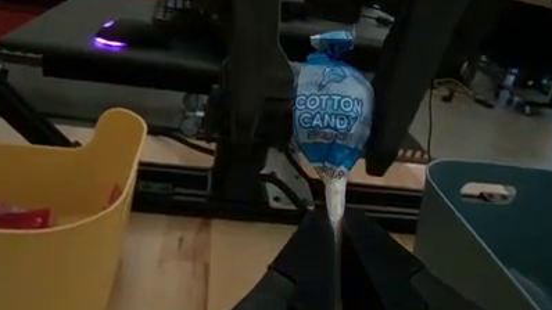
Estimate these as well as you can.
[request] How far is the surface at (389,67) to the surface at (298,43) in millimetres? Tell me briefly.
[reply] Around 611 mm, point to point.
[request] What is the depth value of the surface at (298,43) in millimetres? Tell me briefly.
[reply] The surface at (298,43) sits about 700 mm away.
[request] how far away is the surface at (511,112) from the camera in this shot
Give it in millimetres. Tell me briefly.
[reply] The depth is 4035 mm.
